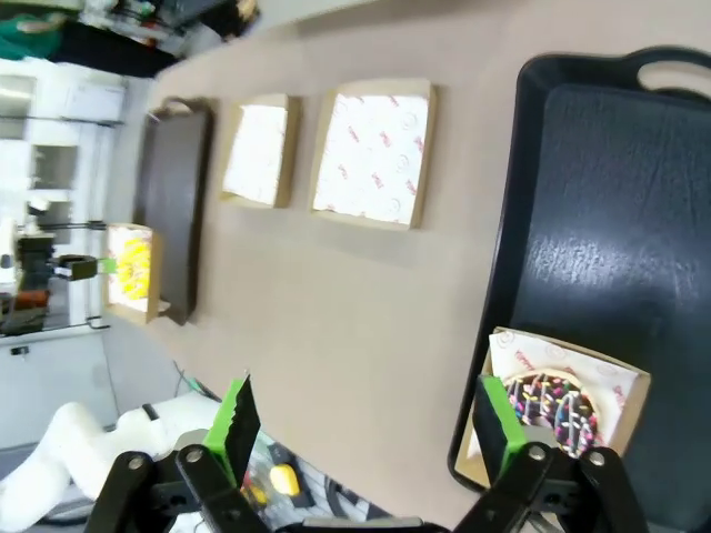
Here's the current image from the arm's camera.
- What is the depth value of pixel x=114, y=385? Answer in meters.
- It's 3.46 meters away.
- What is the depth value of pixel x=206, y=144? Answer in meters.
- It's 0.59 meters away.
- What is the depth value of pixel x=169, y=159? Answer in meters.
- It's 0.69 meters away.
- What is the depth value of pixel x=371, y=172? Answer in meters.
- It's 0.41 meters away.
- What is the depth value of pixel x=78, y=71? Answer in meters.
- It's 2.87 meters away.
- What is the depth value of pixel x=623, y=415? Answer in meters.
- It's 0.24 meters away.
